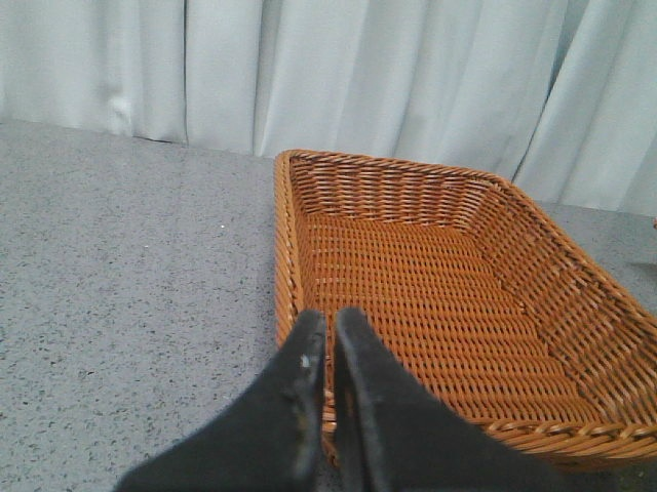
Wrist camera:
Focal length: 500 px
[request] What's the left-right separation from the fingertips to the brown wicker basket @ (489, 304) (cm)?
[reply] To line the gripper up with the brown wicker basket @ (489, 304), it needs to move 13.2 cm right.
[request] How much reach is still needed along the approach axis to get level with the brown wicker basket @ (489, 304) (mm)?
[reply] To be level with the brown wicker basket @ (489, 304), the gripper must still advance 261 mm.
